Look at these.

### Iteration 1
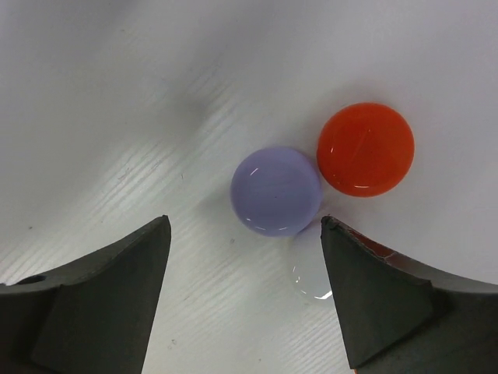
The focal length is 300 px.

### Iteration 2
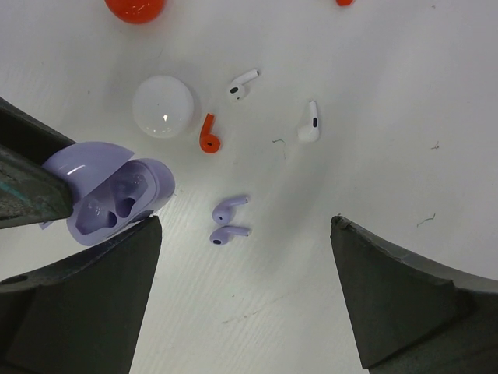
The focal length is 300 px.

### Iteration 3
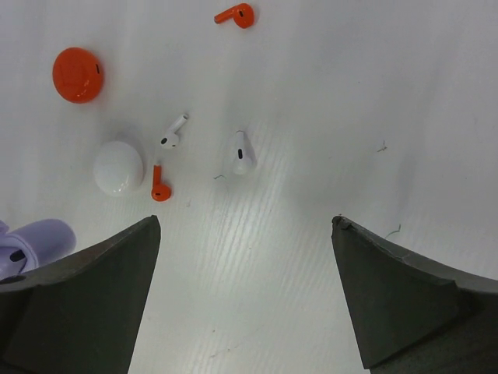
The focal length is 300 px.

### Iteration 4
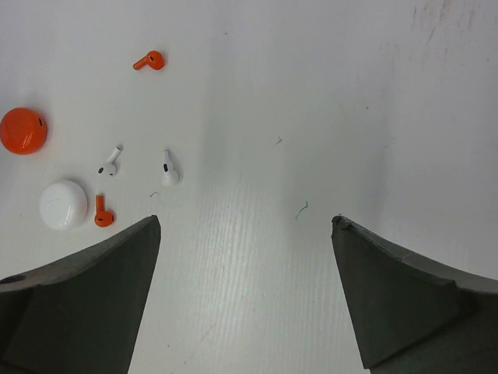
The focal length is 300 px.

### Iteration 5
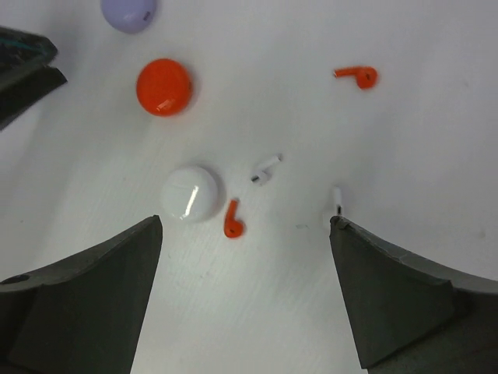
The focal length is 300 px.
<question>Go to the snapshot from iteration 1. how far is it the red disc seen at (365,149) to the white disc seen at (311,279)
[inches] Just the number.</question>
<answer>3.3</answer>
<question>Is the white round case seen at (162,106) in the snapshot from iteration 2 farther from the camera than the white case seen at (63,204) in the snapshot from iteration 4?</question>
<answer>No.</answer>
